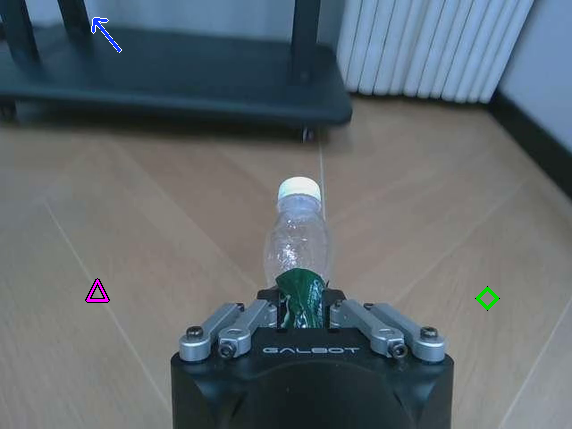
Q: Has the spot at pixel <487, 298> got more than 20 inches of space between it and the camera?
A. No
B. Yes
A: A
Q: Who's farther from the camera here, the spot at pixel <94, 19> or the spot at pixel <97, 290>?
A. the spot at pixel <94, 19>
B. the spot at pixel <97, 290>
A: A
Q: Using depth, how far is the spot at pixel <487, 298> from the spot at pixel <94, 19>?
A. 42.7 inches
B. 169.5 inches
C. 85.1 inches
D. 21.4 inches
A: A
